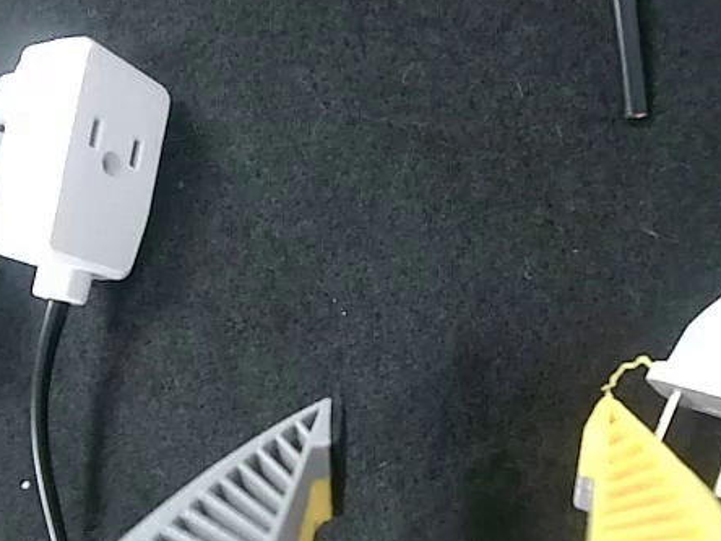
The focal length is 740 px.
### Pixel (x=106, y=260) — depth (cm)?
About 17.0 cm from the camera.

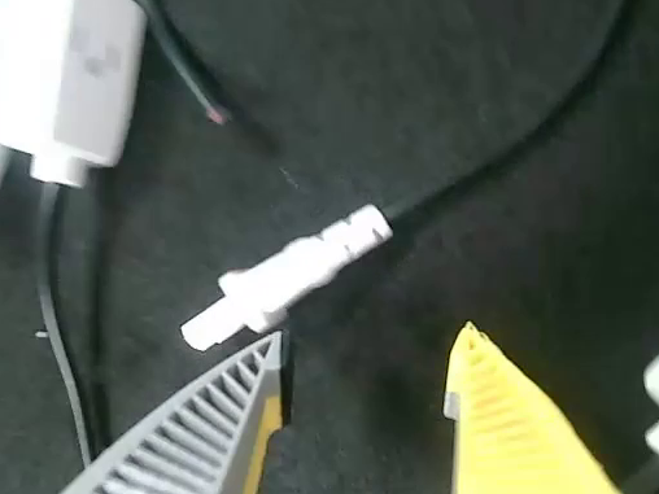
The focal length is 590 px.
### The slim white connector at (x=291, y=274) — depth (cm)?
About 13.5 cm from the camera.

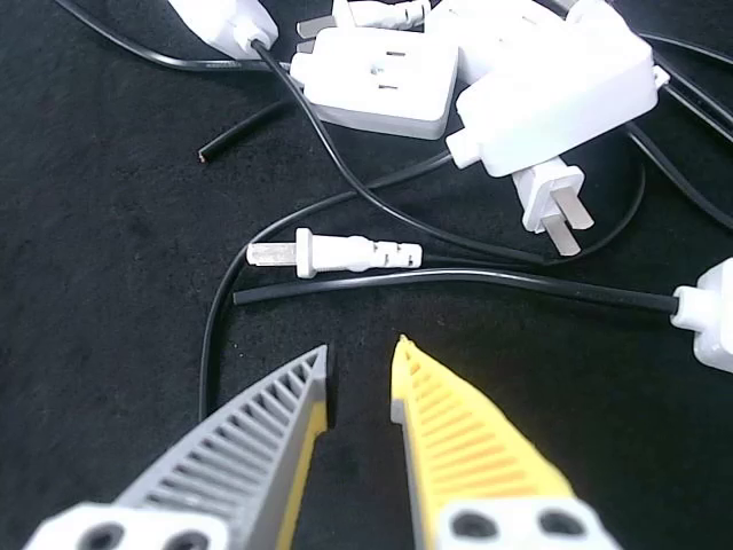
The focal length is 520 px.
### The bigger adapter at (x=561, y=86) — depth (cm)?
About 14.0 cm from the camera.

